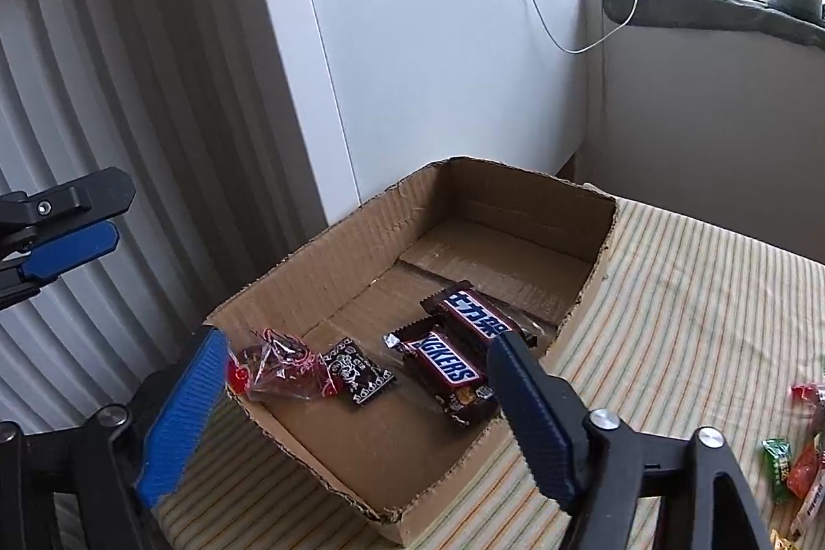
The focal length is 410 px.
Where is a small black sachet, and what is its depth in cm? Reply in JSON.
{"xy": [357, 371], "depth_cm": 24.1}
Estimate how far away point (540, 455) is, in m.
0.071
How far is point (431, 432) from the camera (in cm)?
20.4
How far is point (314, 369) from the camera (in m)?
0.238
